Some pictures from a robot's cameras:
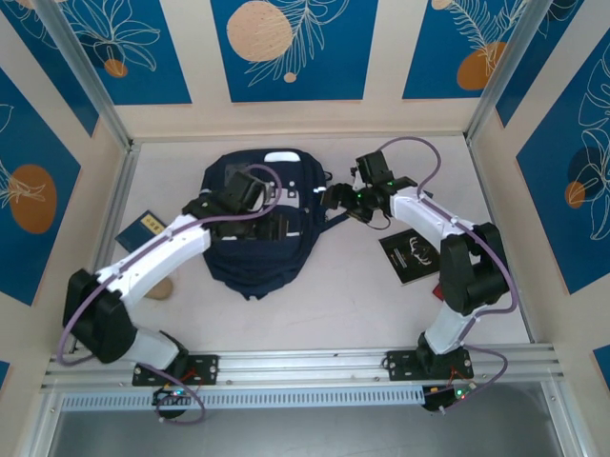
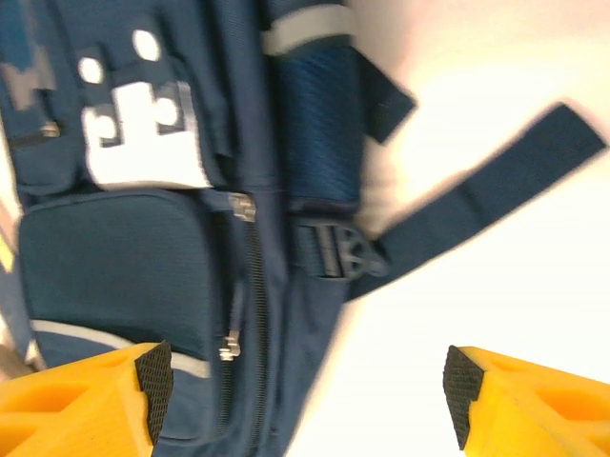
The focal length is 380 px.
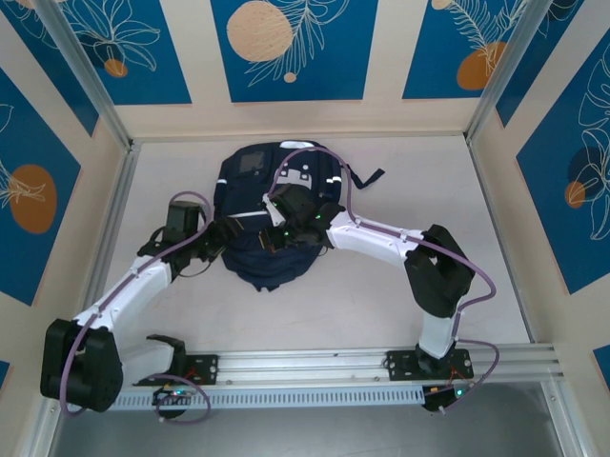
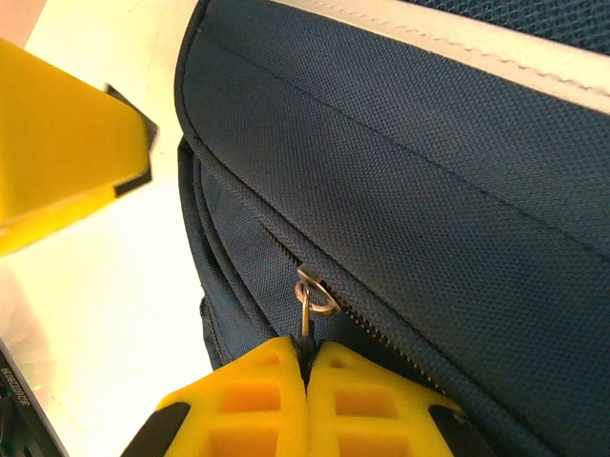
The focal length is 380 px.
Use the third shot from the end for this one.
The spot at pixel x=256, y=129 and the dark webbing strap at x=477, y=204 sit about 10.3 centimeters from each other.
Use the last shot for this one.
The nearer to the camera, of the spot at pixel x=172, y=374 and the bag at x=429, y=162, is the bag at x=429, y=162.
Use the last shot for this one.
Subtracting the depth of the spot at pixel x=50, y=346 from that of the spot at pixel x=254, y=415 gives -24.9 centimeters.
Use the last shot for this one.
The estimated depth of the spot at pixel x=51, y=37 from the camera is 35.9 centimeters.
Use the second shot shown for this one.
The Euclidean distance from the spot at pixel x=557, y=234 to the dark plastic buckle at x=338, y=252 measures 8.9 centimeters.
